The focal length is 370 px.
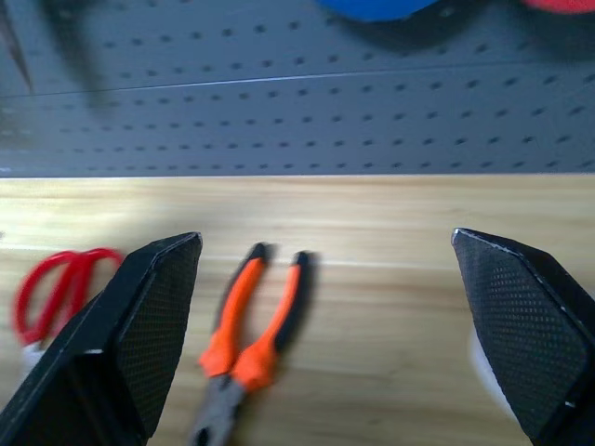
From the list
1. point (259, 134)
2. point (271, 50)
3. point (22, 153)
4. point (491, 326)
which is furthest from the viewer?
point (22, 153)

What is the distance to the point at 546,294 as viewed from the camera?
6.5 cm

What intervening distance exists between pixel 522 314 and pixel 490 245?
0.061ft

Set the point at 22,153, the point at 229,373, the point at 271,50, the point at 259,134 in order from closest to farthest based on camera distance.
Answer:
the point at 229,373 → the point at 271,50 → the point at 259,134 → the point at 22,153

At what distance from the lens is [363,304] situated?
0.247 metres

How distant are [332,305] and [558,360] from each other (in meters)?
0.193

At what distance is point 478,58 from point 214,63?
0.205m

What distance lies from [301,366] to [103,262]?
0.652ft

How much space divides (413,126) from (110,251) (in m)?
0.284

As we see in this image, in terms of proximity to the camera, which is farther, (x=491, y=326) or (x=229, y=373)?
(x=229, y=373)

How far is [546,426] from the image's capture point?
0.065 meters

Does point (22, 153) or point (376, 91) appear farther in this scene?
point (22, 153)

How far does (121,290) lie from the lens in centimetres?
6.7

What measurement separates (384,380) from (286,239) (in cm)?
13.2

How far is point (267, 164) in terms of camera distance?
37.4 cm

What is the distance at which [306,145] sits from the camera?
34.9 centimetres

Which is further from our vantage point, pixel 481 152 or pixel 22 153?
pixel 22 153

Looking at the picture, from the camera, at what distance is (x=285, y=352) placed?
234 millimetres

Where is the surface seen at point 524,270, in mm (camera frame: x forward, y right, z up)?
(71, 47, -10)

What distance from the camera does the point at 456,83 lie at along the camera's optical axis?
0.910 feet

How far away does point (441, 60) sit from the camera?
0.266 metres

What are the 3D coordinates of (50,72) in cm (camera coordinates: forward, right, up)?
(33.4, -22.3, 13.9)

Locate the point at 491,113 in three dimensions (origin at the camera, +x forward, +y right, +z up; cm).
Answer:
(29.2, 16.5, 8.7)
